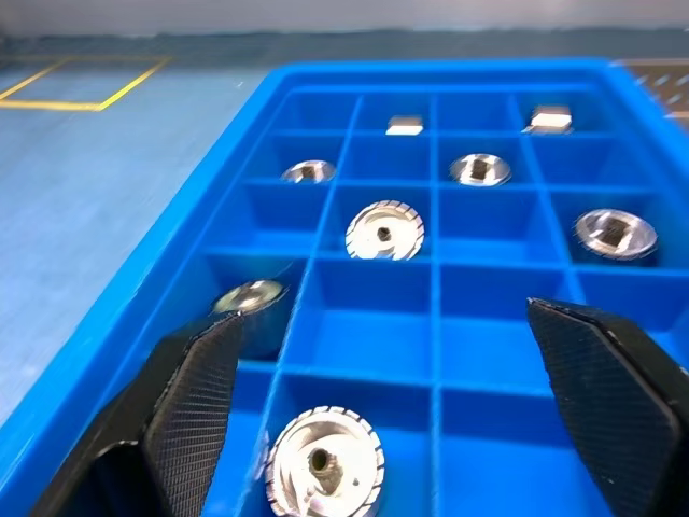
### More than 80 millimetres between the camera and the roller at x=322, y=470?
Yes.

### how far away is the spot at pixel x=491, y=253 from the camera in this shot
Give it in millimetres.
216 millimetres.

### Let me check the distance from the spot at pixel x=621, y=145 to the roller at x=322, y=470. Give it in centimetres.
21.9 centimetres.

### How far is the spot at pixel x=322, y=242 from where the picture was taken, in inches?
7.4 inches.

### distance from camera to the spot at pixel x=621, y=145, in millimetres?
222 millimetres.

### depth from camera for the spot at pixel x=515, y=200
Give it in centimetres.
20.5 centimetres.

